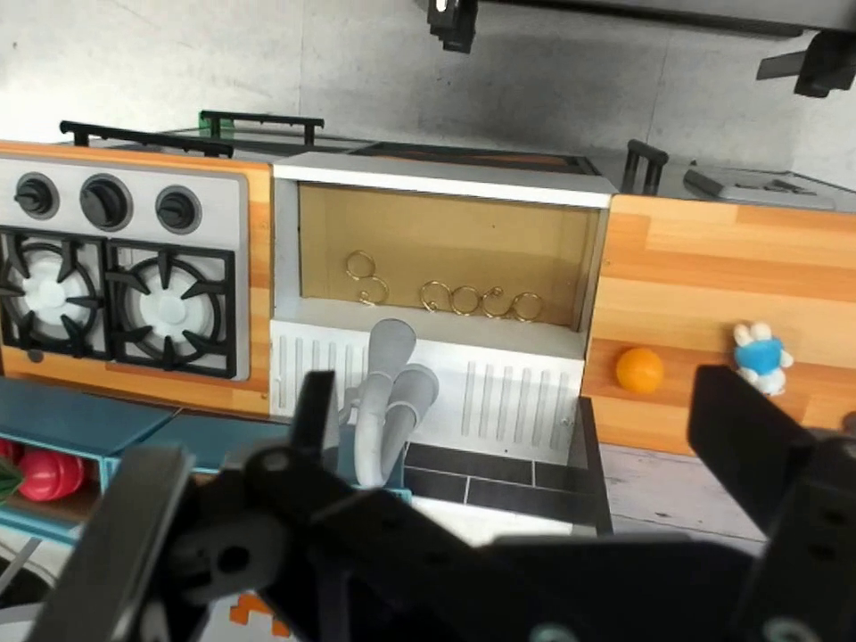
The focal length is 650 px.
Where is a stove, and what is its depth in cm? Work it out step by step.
Pixel: (119, 237)
Edge pixels: (108, 360), (124, 165)
Span in pixels = √((124 − 108)² + (360 − 165)²) = 196 px
Physical span ≈ 21.7 cm
Depth = focal length × physical span / span in pixels = 650 × 21.7 / 196 = 72.0 cm
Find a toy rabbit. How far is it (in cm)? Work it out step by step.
Pixel: (761, 355)
Edge pixels: (735, 326), (784, 387)
Span in pixels = √((784 − 735)² + (387 − 326)²) = 78 px
Physical span ≈ 6.6 cm
Depth = focal length × physical span / span in pixels = 650 × 6.6 / 78 = 55.0 cm
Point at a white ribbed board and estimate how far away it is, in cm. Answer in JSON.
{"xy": [503, 411], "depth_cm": 63.7}
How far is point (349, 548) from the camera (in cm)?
8.6
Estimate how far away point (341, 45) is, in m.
1.097
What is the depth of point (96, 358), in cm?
74.2
